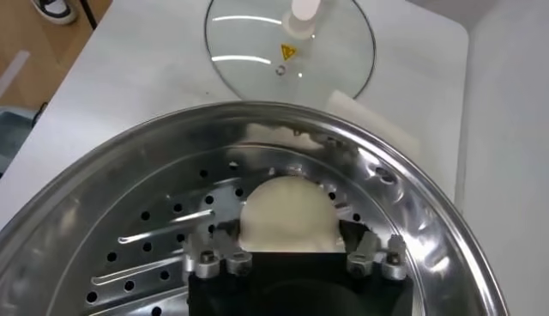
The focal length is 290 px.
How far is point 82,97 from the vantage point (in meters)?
0.381

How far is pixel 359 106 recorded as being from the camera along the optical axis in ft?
1.471

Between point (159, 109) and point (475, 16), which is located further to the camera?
point (475, 16)

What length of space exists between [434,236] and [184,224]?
0.586 ft

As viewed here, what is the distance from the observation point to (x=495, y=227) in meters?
0.356

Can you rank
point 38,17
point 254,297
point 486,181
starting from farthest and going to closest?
1. point 38,17
2. point 486,181
3. point 254,297

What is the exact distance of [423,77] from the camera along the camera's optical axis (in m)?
0.487

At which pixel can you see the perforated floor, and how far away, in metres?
[146,250], 0.210 metres

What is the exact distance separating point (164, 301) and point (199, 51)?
1.156 ft

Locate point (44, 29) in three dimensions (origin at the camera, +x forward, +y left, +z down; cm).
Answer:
(119.9, 99.2, -55.8)

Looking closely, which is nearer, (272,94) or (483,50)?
(272,94)

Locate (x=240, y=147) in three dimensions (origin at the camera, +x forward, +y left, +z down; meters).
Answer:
(0.233, 0.030, -0.011)

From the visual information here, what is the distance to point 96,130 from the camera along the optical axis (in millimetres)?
373

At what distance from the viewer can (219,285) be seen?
139 mm

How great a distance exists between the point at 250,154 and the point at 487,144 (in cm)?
37.1

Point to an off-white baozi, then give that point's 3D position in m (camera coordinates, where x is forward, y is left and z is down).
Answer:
(286, 215), at (0.224, -0.007, 0.042)

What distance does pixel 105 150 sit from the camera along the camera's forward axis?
0.153 meters

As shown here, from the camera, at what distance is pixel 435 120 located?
46.5 cm

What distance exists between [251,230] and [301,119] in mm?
97
